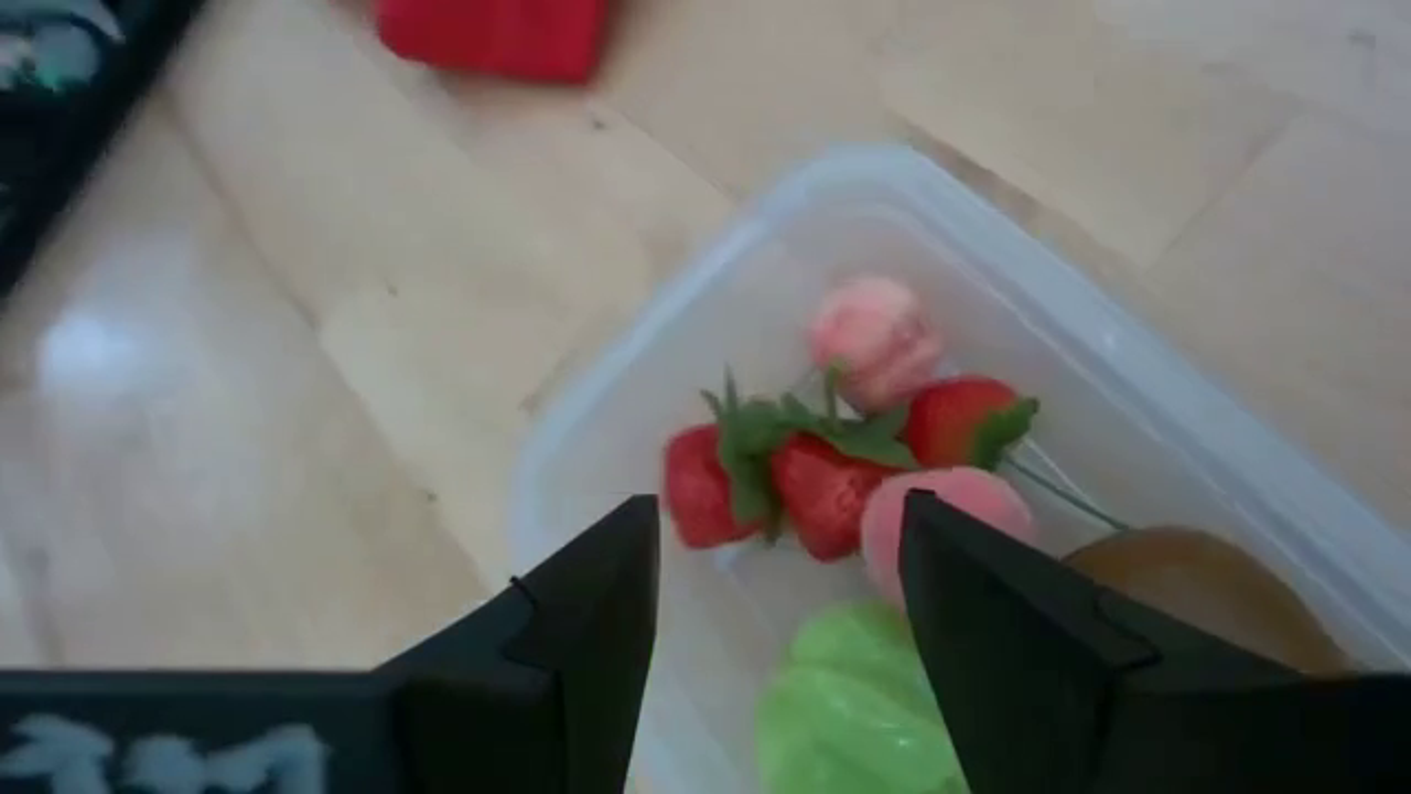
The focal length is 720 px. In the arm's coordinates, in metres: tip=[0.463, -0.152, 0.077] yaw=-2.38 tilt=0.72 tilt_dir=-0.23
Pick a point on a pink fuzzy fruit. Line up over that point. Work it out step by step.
Pink fuzzy fruit: at (874, 334)
Where the gripper would land: (853, 534)
Gap right in the picture ≈ 0.006 m
Gap up in the picture ≈ 0.045 m
Picture right, in the arm's axes = (cos(yaw), sin(yaw)) = (cos(-2.38), sin(-2.38)) = (-0.724, -0.690)
Picture up, in the arm's axes = (-sin(yaw), cos(yaw)) = (0.690, -0.724)
Move = gap right × picture right + gap up × picture up = 0.006 × (-0.724, -0.690) + 0.045 × (0.690, -0.724) = (0.027, -0.037) m
Goal = tip + move = (0.463, -0.152) + (0.027, -0.037) = (0.490, -0.189) m
Distance to move = √(0.027² + (-0.037)²) = 0.046 m
Lined up before moving (within 0.02 m)? 0.046 ≥ 0.02, so no
